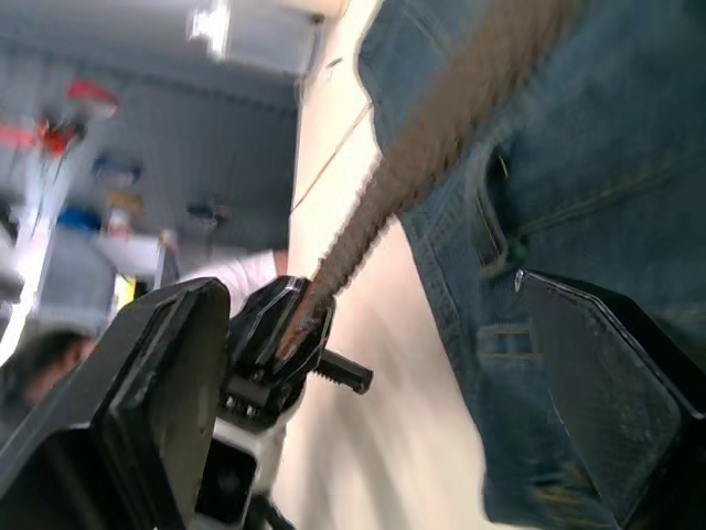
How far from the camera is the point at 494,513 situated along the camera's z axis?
0.162m

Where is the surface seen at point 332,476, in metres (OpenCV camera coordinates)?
(-0.016, 0.173, 0.341)

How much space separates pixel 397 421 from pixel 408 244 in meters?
0.104

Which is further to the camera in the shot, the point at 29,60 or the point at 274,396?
the point at 29,60

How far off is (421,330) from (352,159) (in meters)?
0.217

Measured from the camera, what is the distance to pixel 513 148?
175mm

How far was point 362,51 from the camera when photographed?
38.5cm

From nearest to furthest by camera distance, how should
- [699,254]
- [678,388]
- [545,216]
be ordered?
[678,388] → [699,254] → [545,216]

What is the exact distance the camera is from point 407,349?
249 mm

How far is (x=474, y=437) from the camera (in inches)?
7.17

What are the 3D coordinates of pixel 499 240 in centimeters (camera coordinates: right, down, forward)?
(6.2, -0.8, 18.2)

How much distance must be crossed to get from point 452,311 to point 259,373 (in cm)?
9.9

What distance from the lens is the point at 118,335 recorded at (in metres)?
0.066

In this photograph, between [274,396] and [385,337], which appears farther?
[385,337]

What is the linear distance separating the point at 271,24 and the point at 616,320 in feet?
2.038

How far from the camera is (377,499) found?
0.258m

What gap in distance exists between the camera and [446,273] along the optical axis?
22.5 centimetres
